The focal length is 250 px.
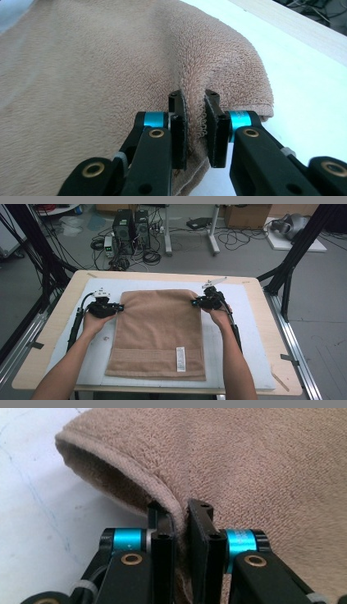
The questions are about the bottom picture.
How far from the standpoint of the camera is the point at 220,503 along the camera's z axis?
13.9 centimetres

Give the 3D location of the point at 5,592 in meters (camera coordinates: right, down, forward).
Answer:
(-0.087, 0.045, 0.122)

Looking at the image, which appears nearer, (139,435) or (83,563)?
(139,435)

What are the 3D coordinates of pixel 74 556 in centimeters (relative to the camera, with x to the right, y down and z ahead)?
(-5.7, 2.9, 13.9)

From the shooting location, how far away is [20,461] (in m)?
0.174

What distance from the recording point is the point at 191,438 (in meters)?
0.144

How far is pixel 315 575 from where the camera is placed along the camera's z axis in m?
0.135

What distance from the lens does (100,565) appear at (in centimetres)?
7.6

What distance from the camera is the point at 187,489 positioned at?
12.1 centimetres

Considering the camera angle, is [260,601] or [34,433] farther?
[34,433]

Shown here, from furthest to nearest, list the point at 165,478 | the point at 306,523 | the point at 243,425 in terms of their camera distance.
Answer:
the point at 243,425
the point at 306,523
the point at 165,478

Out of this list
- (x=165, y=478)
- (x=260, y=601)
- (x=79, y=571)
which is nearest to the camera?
(x=260, y=601)

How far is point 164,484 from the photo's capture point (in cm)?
10.0

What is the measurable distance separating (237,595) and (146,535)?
3.4 cm

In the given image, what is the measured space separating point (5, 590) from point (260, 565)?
0.126 meters

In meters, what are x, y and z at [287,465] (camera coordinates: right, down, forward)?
(0.076, -0.027, 0.173)

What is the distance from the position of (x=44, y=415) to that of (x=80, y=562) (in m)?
0.143

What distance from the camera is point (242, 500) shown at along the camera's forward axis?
0.146m

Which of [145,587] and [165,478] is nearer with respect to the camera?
[145,587]

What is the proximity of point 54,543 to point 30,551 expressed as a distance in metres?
0.014

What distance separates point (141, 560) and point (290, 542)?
10.6cm

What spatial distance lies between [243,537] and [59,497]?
12.7cm

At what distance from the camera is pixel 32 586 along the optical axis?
0.126m
